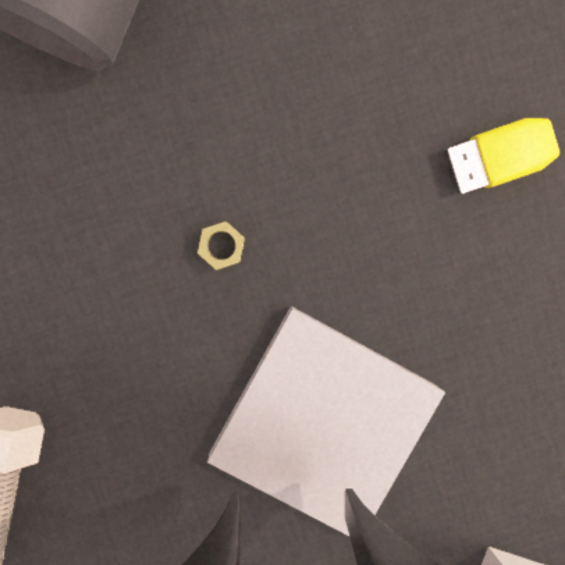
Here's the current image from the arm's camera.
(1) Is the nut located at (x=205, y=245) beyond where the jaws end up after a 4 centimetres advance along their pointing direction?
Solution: no
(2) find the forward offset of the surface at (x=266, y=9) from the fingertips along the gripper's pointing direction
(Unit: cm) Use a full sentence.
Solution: Along the gripper's pointing direction, the surface at (x=266, y=9) lies ahead of the fingertips by 4 centimetres.
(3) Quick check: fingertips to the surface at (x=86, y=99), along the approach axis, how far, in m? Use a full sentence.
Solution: Looking down the gripper's axis, the fingertips are behind the surface at (x=86, y=99) by 0.03 metres.
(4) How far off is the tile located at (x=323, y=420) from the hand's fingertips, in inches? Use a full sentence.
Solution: From the fingertips, the distance to the tile located at (x=323, y=420) comes to 1 inch.
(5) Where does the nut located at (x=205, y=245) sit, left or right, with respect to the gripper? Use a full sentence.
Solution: To grasp the nut located at (x=205, y=245), the jaws have to slide left.
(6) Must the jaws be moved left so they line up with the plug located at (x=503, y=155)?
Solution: no
